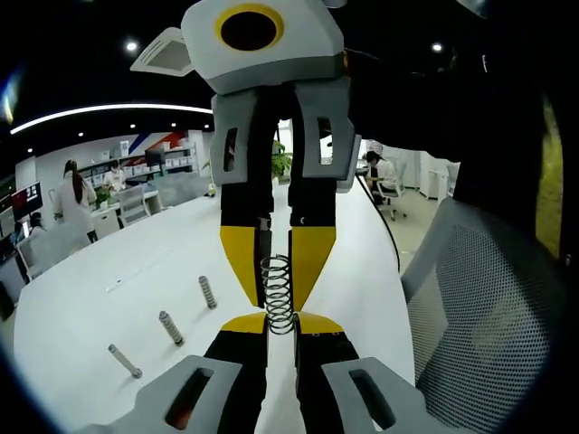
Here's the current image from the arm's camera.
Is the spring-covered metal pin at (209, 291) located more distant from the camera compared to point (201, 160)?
no

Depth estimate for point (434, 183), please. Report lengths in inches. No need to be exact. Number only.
139

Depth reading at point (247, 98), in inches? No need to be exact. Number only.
4

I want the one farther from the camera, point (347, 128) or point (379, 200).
point (379, 200)

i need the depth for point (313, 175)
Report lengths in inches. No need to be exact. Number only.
3

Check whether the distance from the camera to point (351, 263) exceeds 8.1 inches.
yes

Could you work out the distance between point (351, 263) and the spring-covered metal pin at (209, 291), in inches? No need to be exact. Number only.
11

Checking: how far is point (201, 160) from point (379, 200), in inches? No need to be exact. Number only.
225

